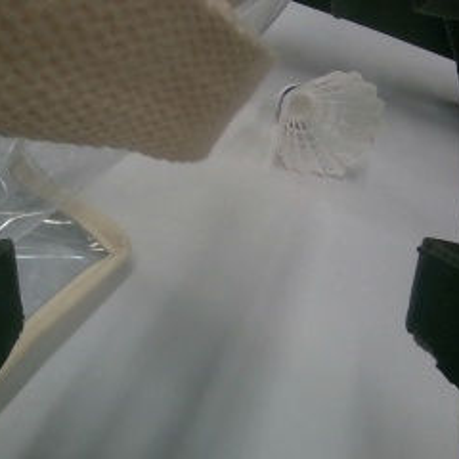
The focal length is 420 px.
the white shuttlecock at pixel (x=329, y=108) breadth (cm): 6.7
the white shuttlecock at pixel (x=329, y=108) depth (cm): 27.3
